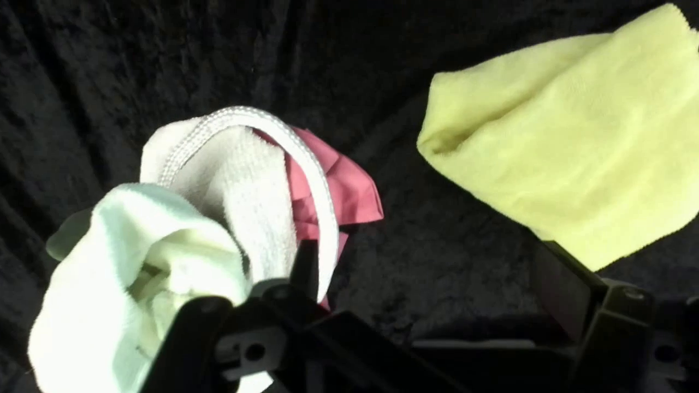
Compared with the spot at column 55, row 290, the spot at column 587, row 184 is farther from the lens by 60 millimetres.
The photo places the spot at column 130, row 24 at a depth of 328 millimetres.
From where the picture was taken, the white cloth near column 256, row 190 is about 286 millimetres away.
